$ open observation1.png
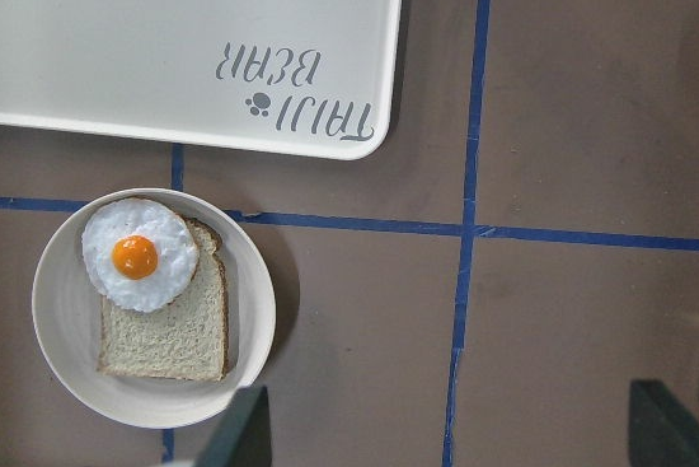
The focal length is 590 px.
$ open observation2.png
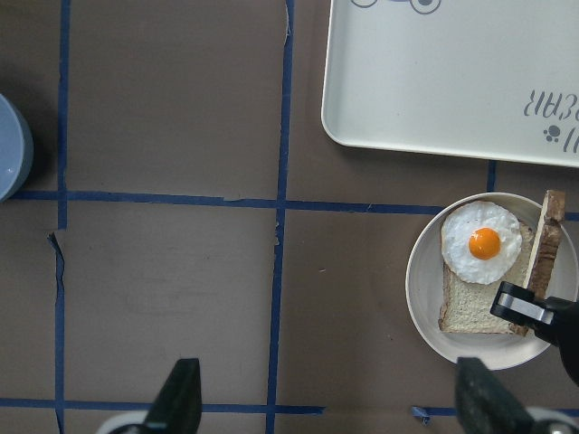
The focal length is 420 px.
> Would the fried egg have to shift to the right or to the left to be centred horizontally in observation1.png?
right
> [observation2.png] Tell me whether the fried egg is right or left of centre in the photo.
right
